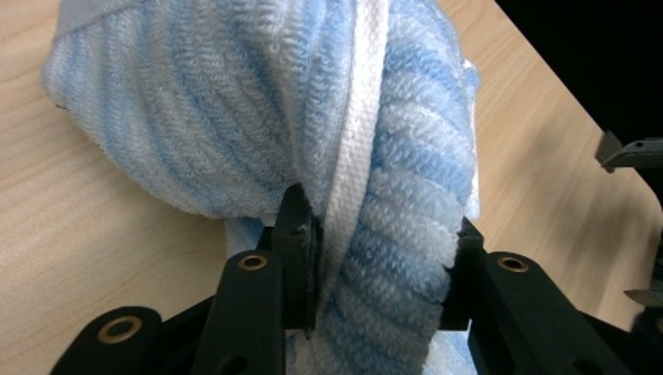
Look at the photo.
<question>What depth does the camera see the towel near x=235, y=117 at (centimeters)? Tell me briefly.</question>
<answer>The range from the camera to the towel near x=235, y=117 is 8.9 centimetres.</answer>
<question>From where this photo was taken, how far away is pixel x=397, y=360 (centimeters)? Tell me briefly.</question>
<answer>Along the camera's viewing axis, pixel x=397, y=360 is 7.2 centimetres out.</answer>
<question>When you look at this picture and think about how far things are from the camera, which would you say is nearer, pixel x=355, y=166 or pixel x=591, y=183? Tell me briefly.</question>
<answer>Comparing pixel x=355, y=166 and pixel x=591, y=183, the smaller distance from the camera belongs to pixel x=355, y=166.</answer>
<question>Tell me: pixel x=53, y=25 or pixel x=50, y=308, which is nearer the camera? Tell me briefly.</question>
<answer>In the comparison between pixel x=53, y=25 and pixel x=50, y=308, the closer to the camera is pixel x=50, y=308.</answer>
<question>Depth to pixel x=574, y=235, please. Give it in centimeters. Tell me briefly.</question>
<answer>The z-distance from the camera to pixel x=574, y=235 is 25.6 centimetres.</answer>
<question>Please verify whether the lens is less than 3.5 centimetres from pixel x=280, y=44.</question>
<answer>no</answer>
